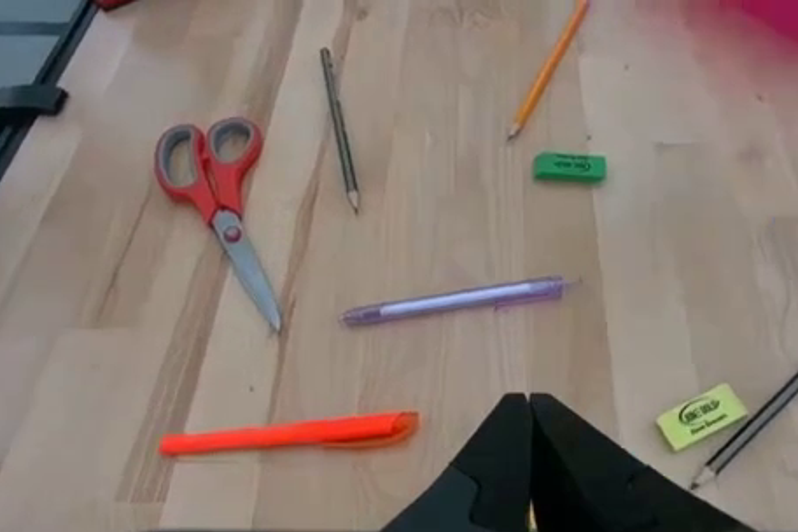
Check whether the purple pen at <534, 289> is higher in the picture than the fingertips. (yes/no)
yes
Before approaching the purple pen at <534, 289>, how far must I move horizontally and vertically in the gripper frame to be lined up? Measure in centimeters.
right by 2.8, down by 4.7
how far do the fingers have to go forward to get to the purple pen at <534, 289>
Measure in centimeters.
22.6
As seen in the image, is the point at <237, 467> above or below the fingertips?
below
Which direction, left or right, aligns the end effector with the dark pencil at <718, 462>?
right
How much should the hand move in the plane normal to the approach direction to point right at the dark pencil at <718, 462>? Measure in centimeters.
right by 11.6, down by 11.5
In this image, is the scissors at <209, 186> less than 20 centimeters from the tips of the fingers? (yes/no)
no
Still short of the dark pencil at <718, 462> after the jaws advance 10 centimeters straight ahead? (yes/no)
yes
